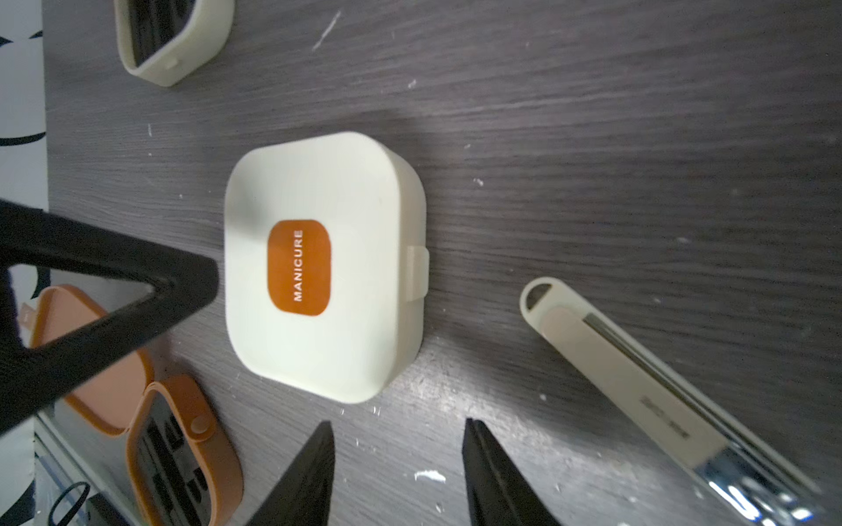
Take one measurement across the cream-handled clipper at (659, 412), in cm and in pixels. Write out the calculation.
Real span ≈ 2.1 cm
Edges: (644, 433), (686, 380)
Apparent span = sqrt((686 - 644)^2 + (433 - 380)^2) = 68 px
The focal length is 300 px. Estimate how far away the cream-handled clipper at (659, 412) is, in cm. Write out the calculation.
Depth = focal length * real span / apparent span = 300 * 2.1 / 68 = 9.3 cm
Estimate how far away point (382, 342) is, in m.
0.111
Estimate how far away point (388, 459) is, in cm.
15.3
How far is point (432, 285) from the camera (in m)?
0.134
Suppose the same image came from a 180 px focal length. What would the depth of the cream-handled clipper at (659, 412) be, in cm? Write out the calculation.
Depth = focal length * real span / apparent span = 180 * 2.1 / 68 = 5.6 cm
